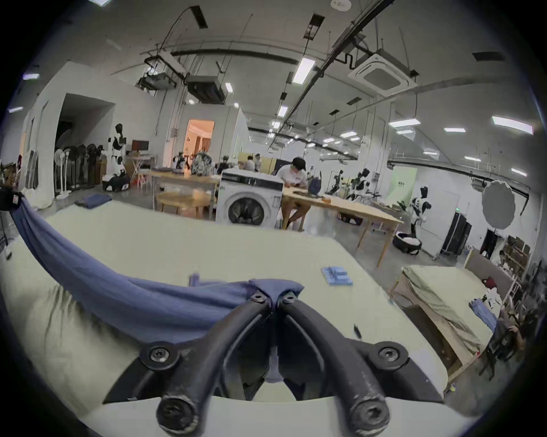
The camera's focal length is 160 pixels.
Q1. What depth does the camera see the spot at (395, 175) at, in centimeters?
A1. It's 421 centimeters away.

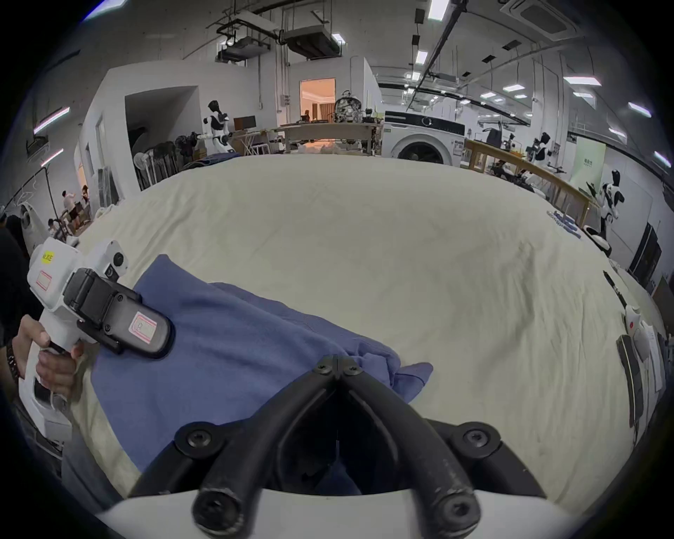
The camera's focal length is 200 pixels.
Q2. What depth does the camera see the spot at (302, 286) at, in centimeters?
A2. It's 19 centimeters away.

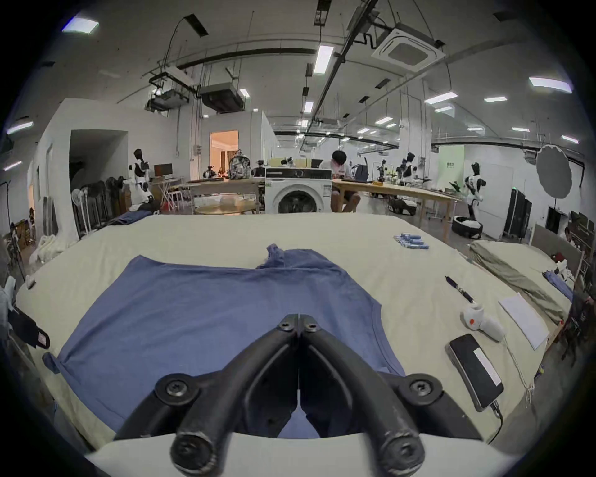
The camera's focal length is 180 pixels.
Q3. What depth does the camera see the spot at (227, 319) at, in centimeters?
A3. It's 30 centimeters away.

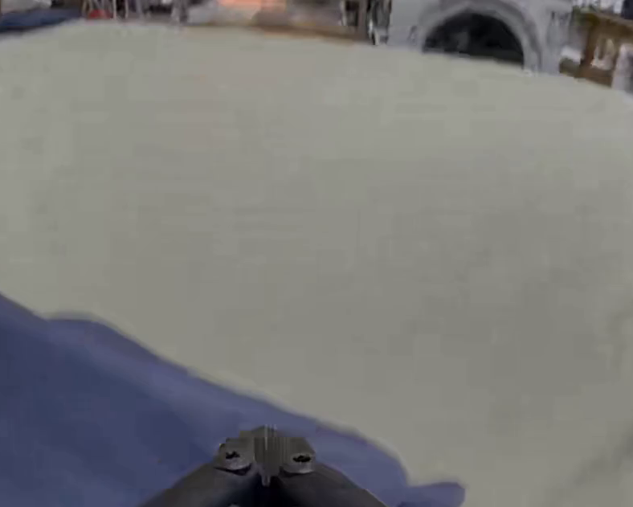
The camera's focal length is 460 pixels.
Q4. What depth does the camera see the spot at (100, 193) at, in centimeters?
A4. It's 32 centimeters away.

